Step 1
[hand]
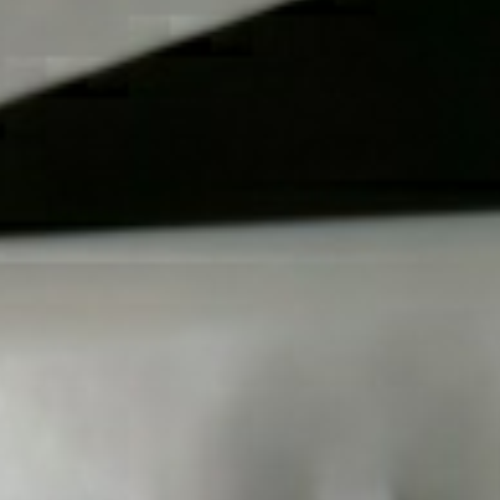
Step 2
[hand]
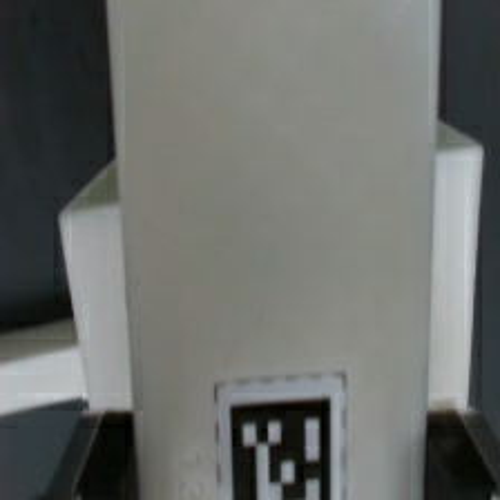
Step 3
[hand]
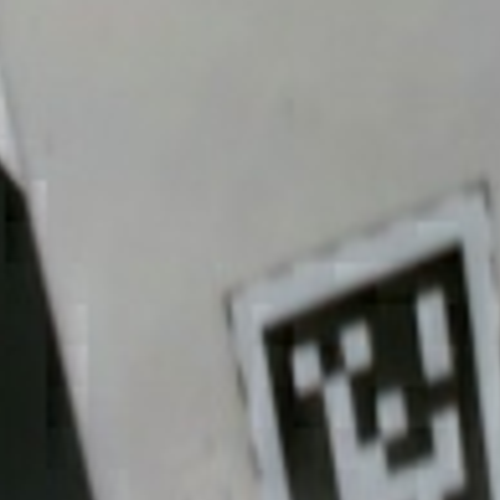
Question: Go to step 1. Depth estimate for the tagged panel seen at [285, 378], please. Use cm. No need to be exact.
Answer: That's 7 cm.

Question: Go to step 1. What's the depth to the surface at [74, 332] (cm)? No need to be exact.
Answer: The camera is 7 cm from the surface at [74, 332].

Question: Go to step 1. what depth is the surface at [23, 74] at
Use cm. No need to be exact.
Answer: Looks like 8 cm.

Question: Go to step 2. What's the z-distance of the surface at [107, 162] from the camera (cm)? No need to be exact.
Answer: The depth is 24 cm.

